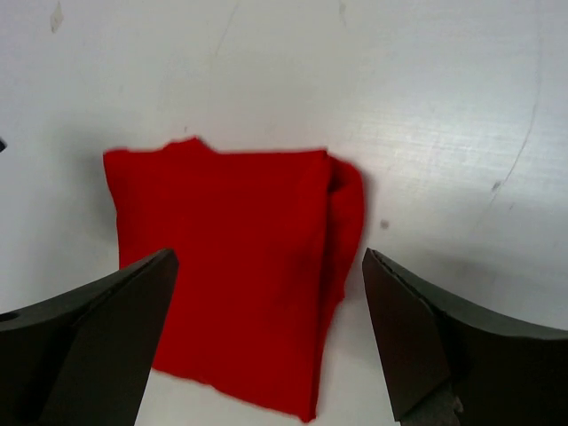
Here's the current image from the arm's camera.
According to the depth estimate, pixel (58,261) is 18.1 inches from the camera.
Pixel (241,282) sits 11.6 inches from the camera.
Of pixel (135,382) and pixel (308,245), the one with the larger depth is pixel (308,245).
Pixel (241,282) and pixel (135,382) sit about 7.4 inches from each other.
